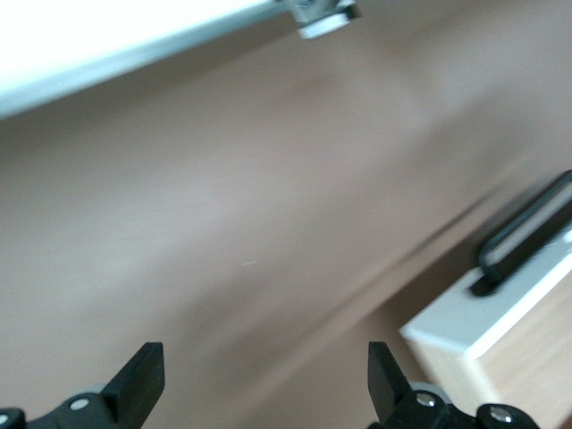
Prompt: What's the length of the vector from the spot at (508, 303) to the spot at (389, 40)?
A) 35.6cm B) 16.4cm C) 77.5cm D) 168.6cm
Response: A

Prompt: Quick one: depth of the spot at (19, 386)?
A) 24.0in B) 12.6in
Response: B

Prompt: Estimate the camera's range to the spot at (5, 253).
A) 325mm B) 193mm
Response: A

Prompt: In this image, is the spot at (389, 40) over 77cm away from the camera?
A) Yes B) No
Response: B

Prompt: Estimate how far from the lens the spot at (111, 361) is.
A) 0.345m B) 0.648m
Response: A

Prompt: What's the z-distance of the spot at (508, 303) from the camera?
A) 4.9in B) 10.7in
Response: B

